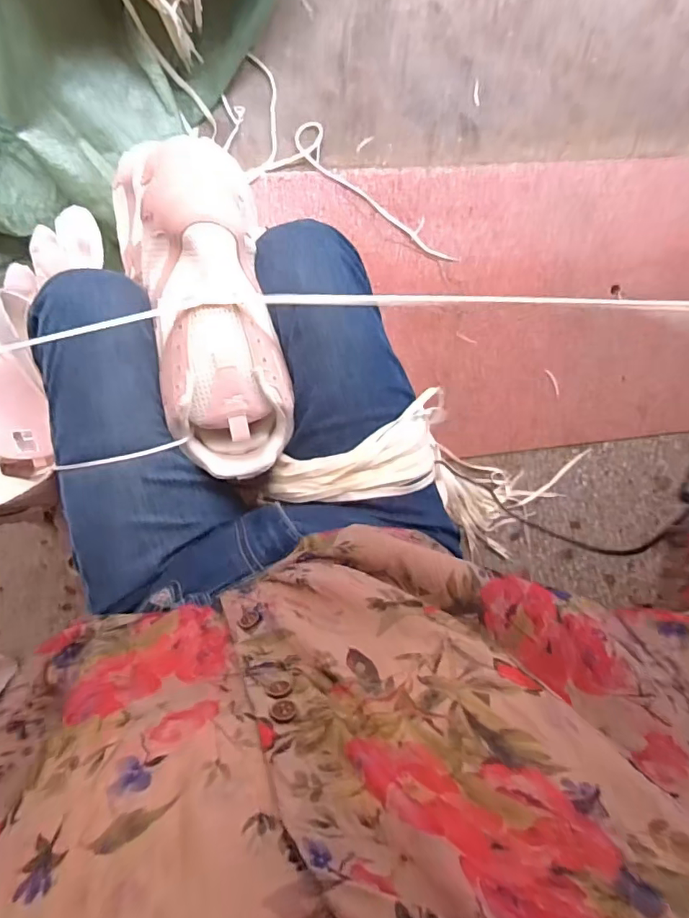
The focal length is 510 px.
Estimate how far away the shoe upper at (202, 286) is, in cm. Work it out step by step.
Opposite edges: (170, 137), (239, 480)
Real size ≈ 32.1 cm
Size in pixels = sqrt((239 - 170)^2 + (480 - 137)^2) = 350 px
Distance from the camera = focal length * real size / size in pixels = 510 * 32.1 / 350 = 46.8 cm
